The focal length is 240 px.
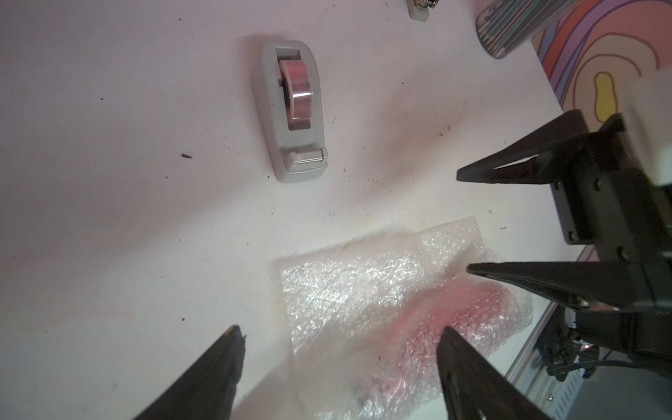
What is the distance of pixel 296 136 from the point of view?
223mm

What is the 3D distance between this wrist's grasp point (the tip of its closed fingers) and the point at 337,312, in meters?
0.16

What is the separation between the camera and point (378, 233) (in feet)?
0.91

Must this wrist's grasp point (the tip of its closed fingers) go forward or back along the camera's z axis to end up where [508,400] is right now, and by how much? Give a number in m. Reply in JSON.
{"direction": "back", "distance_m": 0.035}

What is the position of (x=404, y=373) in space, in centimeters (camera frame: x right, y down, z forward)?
(6.6, 15.1, 22.6)

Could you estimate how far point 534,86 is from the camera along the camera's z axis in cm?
44.2

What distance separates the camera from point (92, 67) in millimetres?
195

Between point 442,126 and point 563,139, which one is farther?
point 442,126

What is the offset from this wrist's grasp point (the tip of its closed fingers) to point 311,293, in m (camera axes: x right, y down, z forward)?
(-0.026, 0.032, 0.145)

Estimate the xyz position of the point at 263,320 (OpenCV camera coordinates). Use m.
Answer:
(-0.069, 0.100, 0.221)

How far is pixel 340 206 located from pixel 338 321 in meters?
0.11

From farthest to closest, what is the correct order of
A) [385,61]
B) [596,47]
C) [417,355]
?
[596,47], [385,61], [417,355]

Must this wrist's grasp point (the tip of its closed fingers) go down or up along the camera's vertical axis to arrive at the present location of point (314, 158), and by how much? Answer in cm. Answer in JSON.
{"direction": "up", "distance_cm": 9.2}

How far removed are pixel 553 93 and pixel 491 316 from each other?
1.515 feet

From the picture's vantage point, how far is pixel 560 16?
0.34 meters

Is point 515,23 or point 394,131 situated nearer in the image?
point 394,131

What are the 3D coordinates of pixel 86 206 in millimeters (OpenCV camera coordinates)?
(-196, 0, 183)

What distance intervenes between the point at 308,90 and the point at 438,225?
228 mm

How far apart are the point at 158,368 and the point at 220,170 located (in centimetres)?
16.1

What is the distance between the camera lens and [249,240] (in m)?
0.22

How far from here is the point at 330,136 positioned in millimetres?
269

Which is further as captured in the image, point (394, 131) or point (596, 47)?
point (596, 47)

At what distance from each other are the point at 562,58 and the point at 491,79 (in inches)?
9.02

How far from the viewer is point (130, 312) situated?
7.31 inches

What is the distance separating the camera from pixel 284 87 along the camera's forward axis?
0.21 meters

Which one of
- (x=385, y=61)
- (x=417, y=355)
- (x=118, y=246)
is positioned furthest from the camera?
(x=385, y=61)

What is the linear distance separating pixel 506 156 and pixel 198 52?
0.945 feet
